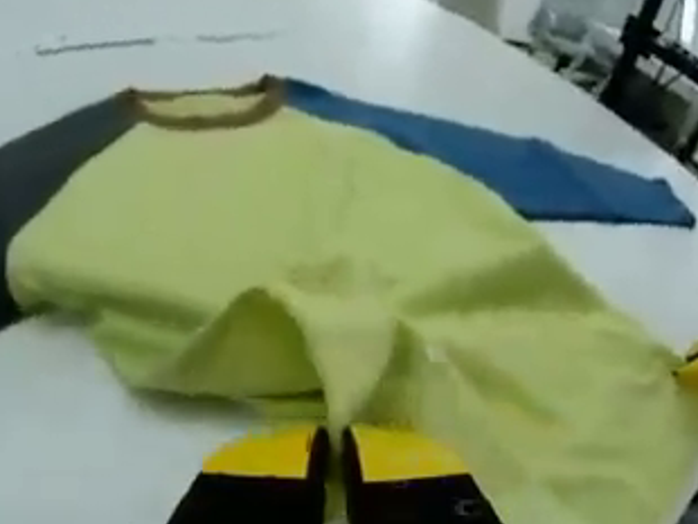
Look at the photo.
[INFO] depth of the blue sleeve @ column 491, row 163: 380 millimeters
[INFO] the spot at column 528, row 88 distance to camera: 575 millimeters
[INFO] depth reading for the spot at column 52, row 66: 351 millimeters
[INFO] the blue sleeve @ column 491, row 163 / the spot at column 97, row 21 distance: 455 millimeters
